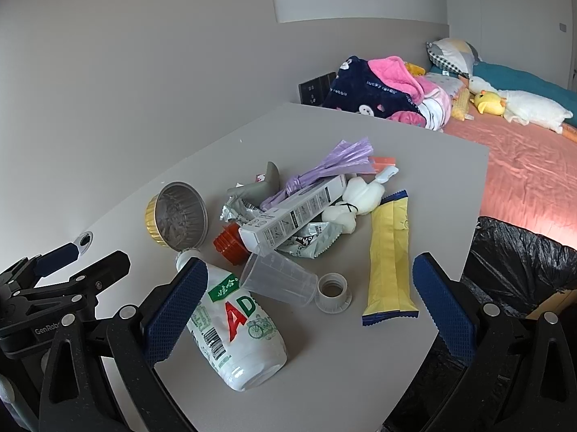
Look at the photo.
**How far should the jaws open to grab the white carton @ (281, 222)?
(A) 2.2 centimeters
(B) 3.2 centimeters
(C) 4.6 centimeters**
(B) 3.2 centimeters

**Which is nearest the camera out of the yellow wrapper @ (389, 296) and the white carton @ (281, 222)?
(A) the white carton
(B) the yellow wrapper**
(B) the yellow wrapper

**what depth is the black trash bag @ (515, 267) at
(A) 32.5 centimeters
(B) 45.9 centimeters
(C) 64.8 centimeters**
(A) 32.5 centimeters

